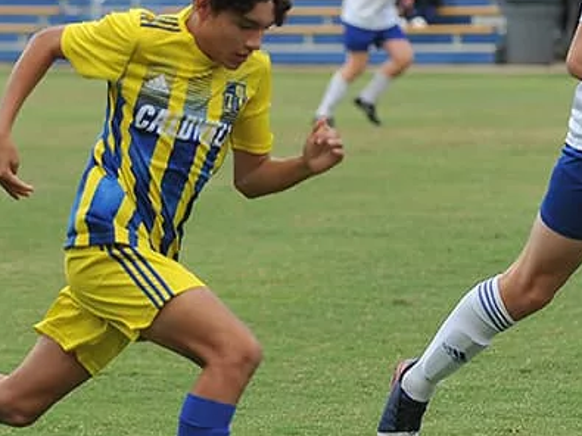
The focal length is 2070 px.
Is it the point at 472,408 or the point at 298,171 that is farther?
the point at 472,408

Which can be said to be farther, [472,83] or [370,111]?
[472,83]

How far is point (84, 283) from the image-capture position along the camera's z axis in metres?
5.47

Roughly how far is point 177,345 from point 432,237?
23.3 feet

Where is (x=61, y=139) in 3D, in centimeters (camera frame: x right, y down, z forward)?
(-215, -74, 1925)

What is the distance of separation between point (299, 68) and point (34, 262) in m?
20.2

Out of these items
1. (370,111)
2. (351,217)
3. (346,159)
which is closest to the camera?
(351,217)

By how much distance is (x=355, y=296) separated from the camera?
33.8 feet

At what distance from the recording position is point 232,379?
5.32m

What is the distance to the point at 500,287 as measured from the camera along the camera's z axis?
22.3ft

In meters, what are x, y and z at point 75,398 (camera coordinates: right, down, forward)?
(-0.82, 0.69, 7.88)

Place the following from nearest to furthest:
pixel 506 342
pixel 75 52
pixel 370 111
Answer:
pixel 75 52, pixel 506 342, pixel 370 111

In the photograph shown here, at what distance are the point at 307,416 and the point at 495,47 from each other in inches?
937

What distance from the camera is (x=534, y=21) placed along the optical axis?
99.4ft

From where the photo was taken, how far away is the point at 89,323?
557 cm

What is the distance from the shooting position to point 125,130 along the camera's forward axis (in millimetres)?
5639

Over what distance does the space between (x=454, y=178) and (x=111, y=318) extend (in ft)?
34.2

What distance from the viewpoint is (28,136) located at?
19.6 metres

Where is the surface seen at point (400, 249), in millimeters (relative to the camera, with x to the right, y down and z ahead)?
(627, 183, 11963)

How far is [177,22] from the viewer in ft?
18.5

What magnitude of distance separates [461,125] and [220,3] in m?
15.3

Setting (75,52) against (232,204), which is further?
(232,204)

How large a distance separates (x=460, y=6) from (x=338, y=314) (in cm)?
2318
